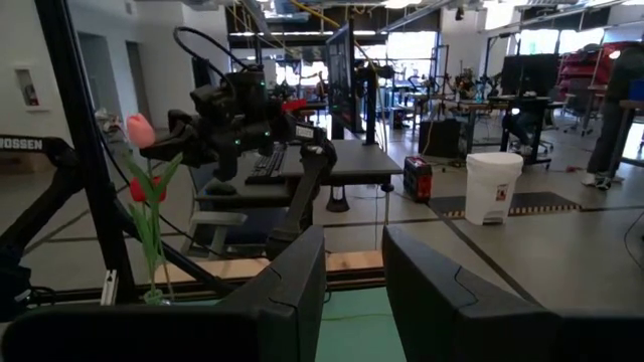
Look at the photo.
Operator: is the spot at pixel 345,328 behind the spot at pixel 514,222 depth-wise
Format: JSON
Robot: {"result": false}
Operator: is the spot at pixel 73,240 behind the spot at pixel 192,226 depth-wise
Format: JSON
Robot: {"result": true}
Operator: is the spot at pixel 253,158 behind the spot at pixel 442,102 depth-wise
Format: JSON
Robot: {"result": false}
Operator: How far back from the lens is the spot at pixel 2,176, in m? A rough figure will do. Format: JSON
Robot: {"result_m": 4.2}
